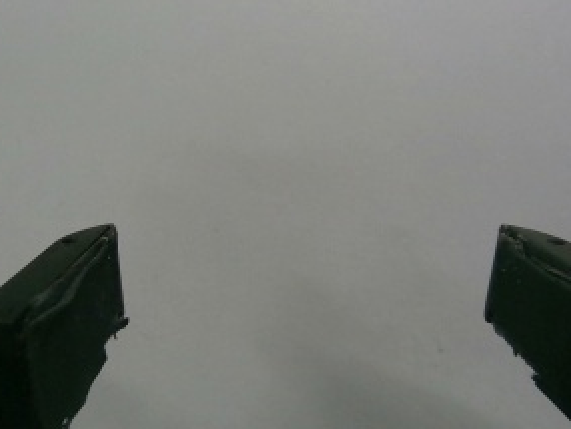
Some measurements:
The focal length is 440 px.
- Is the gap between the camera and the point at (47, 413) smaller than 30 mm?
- no
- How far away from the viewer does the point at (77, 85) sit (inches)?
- Roughly 8.5 in.
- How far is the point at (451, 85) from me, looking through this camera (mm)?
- 226 mm or so.
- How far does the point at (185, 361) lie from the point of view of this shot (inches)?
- The point at (185, 361) sits about 5.4 in away.
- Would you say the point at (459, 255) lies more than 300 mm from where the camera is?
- no
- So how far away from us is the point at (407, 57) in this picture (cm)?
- The camera is 23.9 cm from the point at (407, 57).
